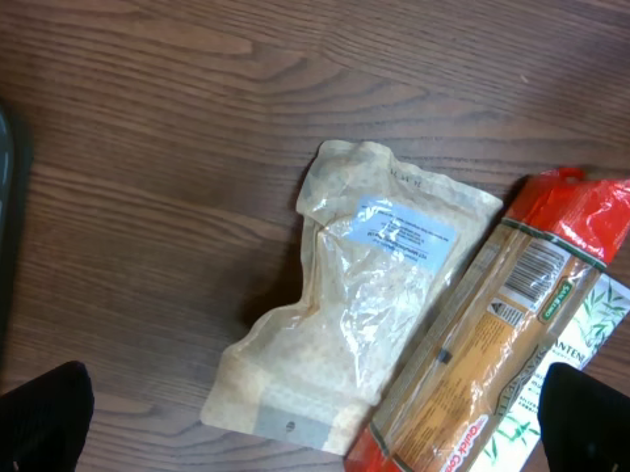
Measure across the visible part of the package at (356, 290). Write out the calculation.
Physical size ≈ 21.8 cm
Edges: (287, 440), (415, 166)
Apparent size = √((415 - 287)² + (440 - 166)²) = 302 px
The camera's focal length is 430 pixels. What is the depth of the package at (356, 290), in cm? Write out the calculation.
Depth = focal length × physical size / apparent size = 430 × 21.8 / 302 = 31.0 cm
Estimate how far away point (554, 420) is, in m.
0.084
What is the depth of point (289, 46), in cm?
30.5
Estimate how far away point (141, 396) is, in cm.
33.1
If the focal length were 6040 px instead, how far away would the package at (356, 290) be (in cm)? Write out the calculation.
Depth = focal length × physical size / apparent size = 6040 × 21.8 / 302 = 436.0 cm
